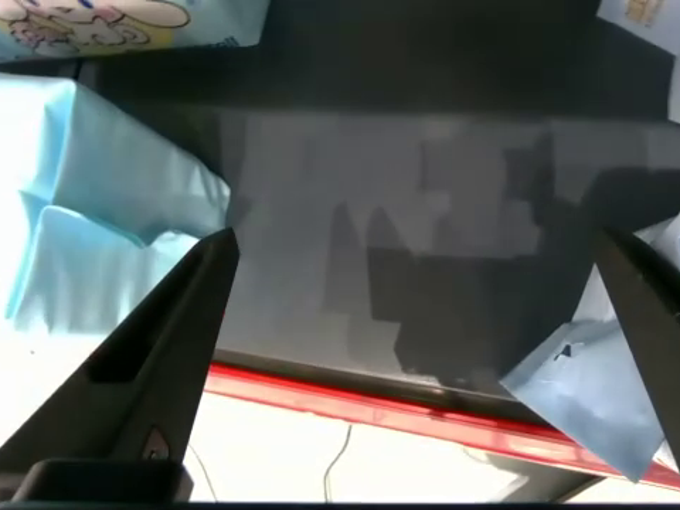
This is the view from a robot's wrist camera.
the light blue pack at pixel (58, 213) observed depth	17 cm
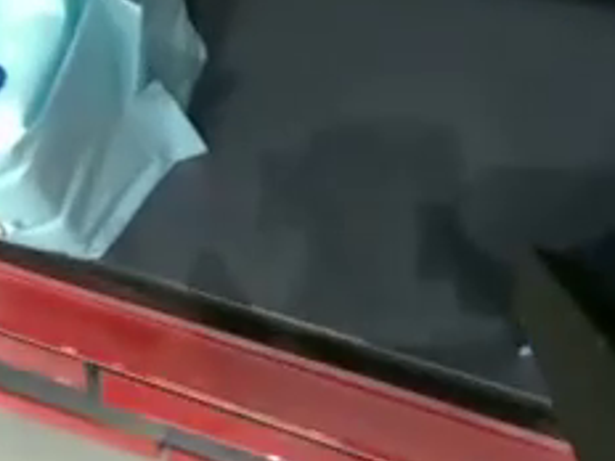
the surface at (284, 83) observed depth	31 cm
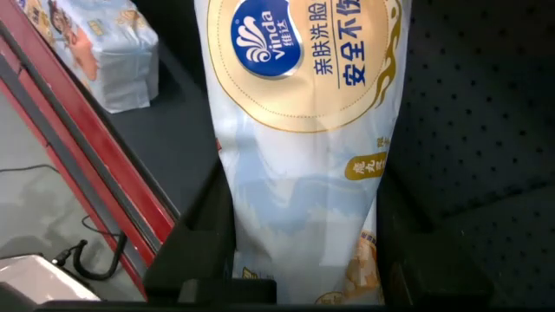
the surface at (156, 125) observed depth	37 cm
